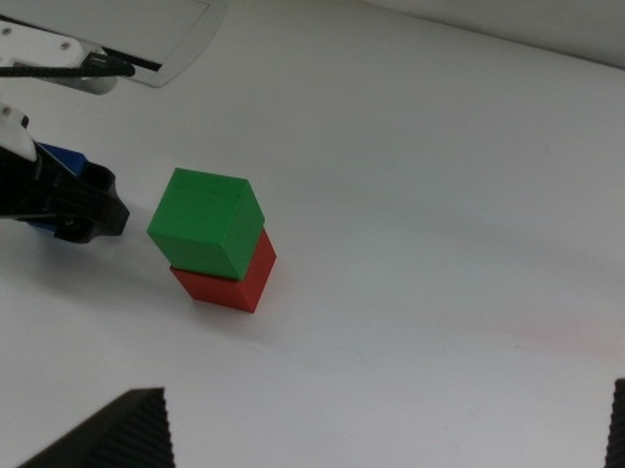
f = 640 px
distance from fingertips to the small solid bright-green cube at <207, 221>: 12.2 in.
